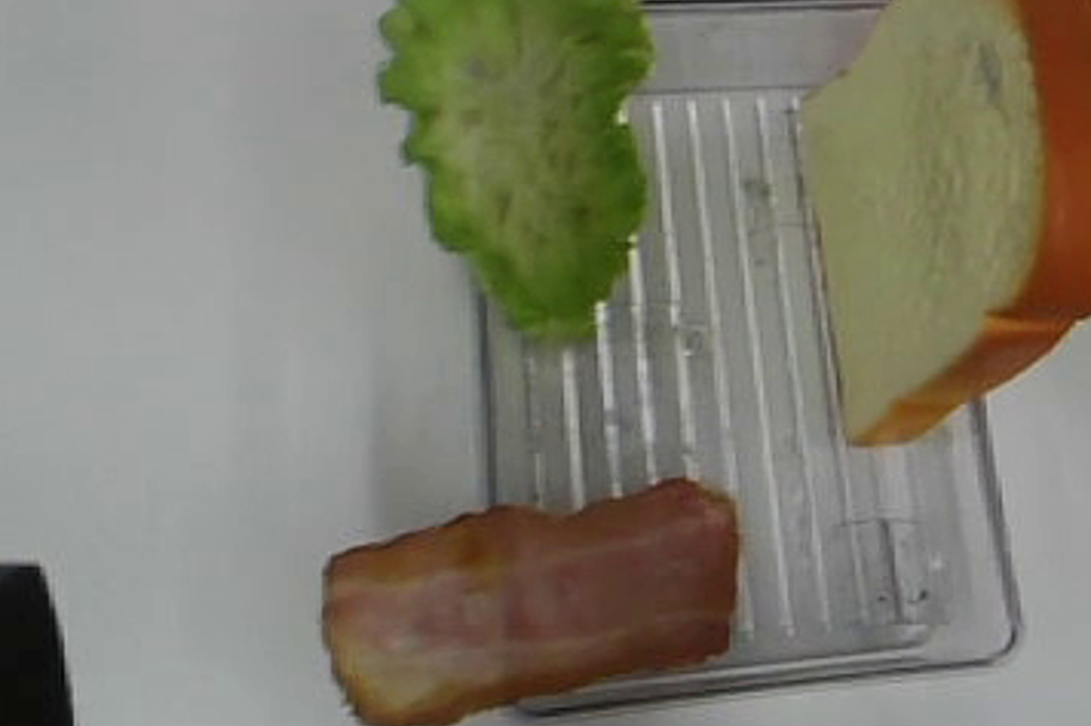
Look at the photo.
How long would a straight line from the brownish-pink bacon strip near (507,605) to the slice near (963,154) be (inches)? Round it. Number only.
6
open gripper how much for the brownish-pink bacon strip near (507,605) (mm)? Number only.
46
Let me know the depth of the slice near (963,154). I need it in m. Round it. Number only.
0.36
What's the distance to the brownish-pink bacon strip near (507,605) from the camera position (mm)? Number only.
360
